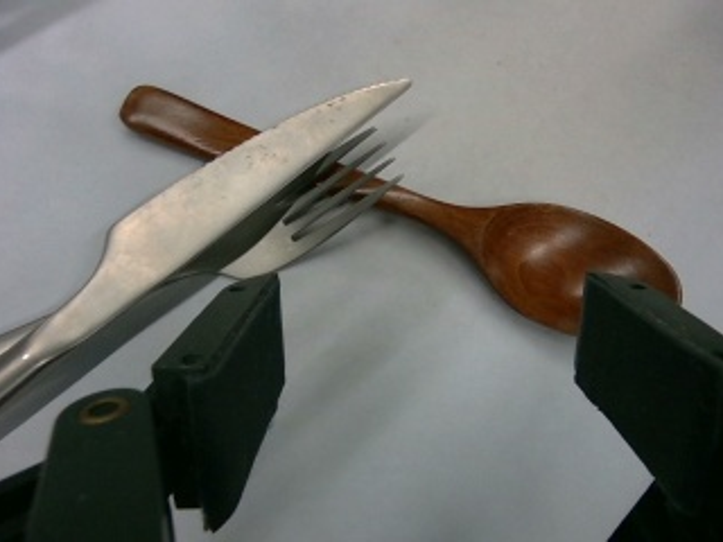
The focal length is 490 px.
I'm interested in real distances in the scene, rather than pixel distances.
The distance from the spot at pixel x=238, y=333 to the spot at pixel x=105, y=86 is 13 cm.
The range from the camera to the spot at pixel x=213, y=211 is 14 cm.
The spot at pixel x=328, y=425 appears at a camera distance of 15 cm.
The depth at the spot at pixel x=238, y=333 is 8 cm.
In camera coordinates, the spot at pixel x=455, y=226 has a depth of 15 cm.
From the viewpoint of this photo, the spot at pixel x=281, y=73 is 17 cm away.
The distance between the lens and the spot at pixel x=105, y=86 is 16 cm.
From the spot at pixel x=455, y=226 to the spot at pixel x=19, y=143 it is 14 cm.
